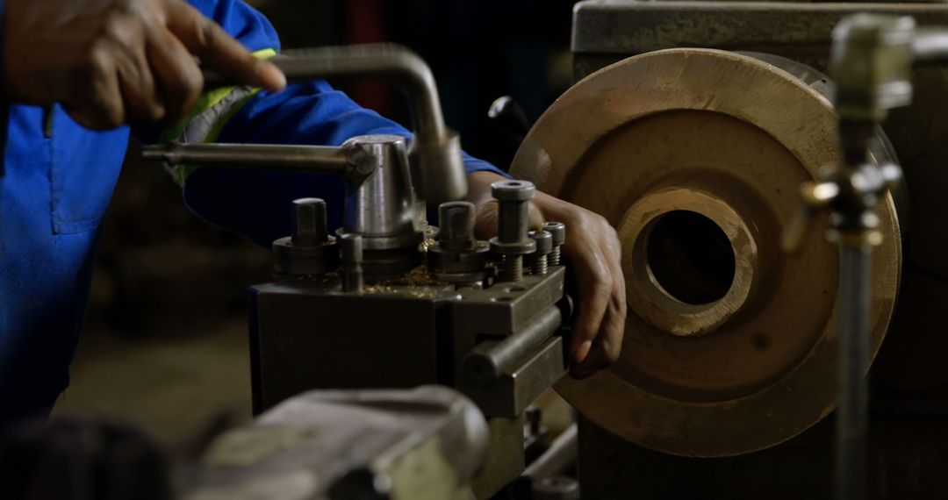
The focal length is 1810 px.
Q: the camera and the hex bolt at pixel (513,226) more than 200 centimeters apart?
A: Nope.
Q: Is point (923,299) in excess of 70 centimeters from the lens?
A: Yep.
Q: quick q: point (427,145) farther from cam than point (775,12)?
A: Nope.
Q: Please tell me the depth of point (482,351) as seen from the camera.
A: Approx. 118 centimeters.
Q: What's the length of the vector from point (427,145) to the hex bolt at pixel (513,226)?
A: Approx. 10 centimeters.
